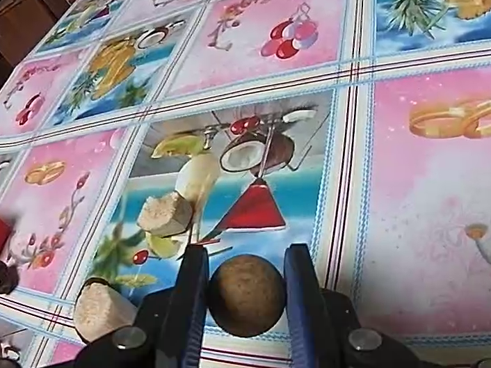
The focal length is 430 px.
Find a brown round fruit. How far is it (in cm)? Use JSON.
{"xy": [245, 296], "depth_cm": 11.2}
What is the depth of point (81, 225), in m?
0.243
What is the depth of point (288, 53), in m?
0.260
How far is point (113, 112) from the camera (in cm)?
31.2
